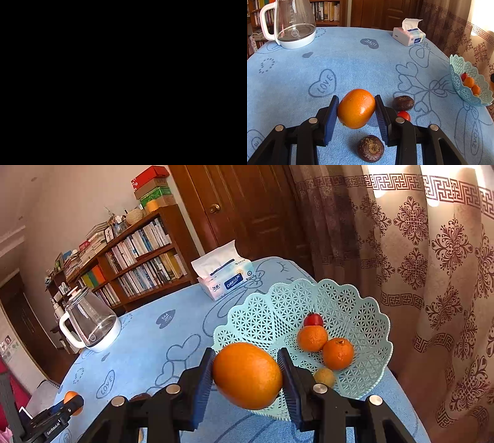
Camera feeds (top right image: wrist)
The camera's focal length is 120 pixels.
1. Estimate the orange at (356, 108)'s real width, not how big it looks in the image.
3.2cm
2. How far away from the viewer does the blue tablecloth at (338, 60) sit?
30.7cm
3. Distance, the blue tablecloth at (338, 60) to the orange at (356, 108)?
22.2cm
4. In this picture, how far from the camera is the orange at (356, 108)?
9.8cm
